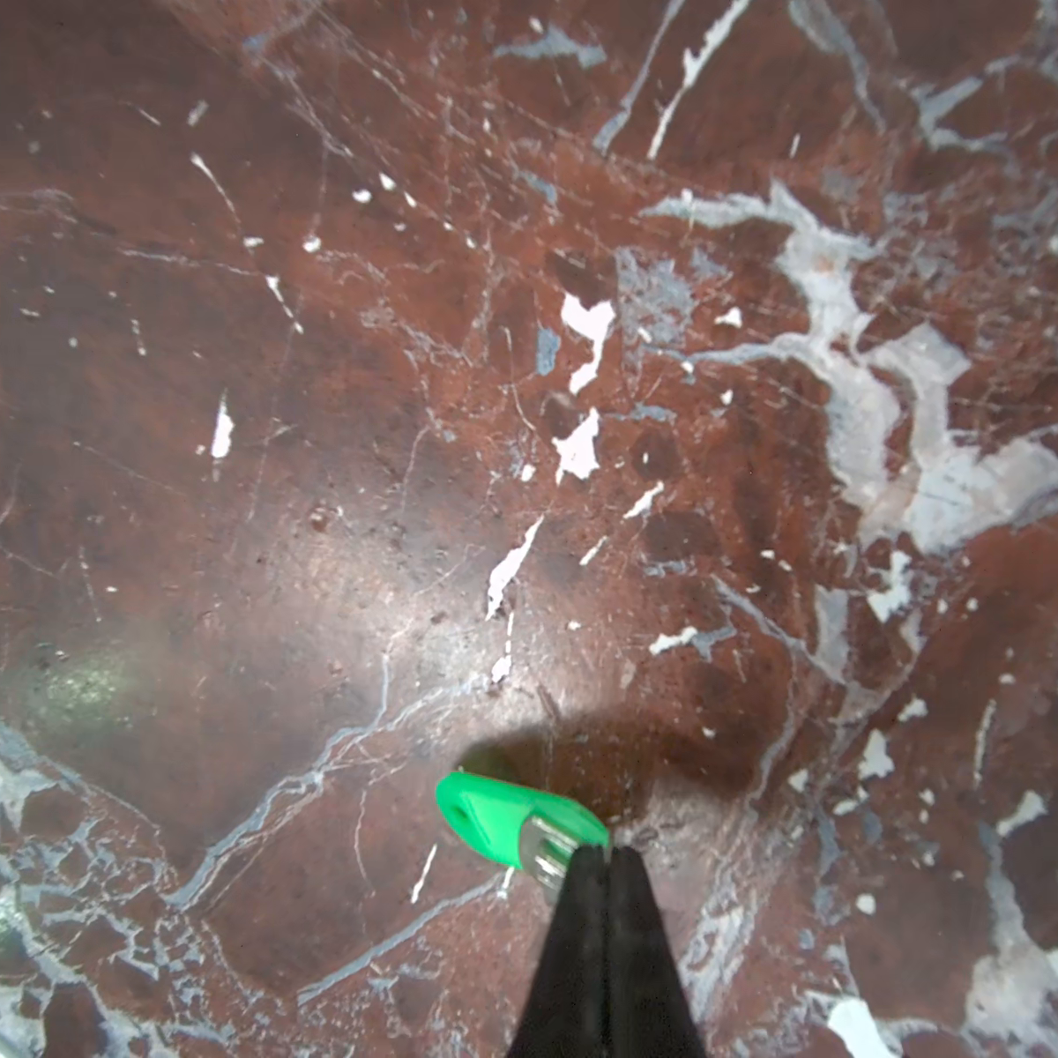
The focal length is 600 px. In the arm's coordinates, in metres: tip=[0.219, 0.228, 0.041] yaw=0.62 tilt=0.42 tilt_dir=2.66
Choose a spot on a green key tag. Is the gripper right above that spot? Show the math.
Green key tag: pixel (497, 815)
Spot straight below the gripper: (623, 770)
Error right in the image ≈ -0.025 m
Error up in the image ≈ -0.006 m
Image right, in the arm's axes = (cos(yaw), sin(yaw)) = (cos(0.62), sin(0.62)) = (0.814, 0.581)
Image up, in the arm's axes = (-sin(yaw), cos(yaw)) = (-0.581, 0.814)
Move = error right × image right + error up × image up = -0.025 × (0.814, 0.581) + (-0.006) × (-0.581, 0.814) = (-0.017, -0.019) m
Target = tip + move = (0.219, 0.228) + (-0.017, -0.019) = (0.202, 0.209) m
Distance to move = √((-0.017)² + (-0.019)²) = 0.025 m
Lined up (within 0.02 m)? 0.025 ≥ 0.02, so no
